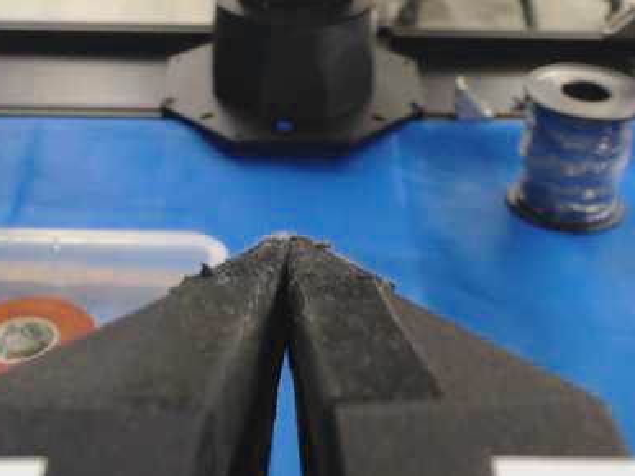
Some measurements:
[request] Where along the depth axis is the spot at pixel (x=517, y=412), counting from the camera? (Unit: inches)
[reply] 3.6 inches.
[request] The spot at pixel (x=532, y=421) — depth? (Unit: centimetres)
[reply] 9.0 centimetres.
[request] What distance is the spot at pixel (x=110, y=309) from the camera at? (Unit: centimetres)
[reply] 55.5 centimetres.
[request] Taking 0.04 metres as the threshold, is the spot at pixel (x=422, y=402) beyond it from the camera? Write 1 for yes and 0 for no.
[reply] 1
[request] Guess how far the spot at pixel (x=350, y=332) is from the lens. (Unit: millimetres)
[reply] 115 millimetres.
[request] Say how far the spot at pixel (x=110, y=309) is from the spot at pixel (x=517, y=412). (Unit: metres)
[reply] 0.482 metres.
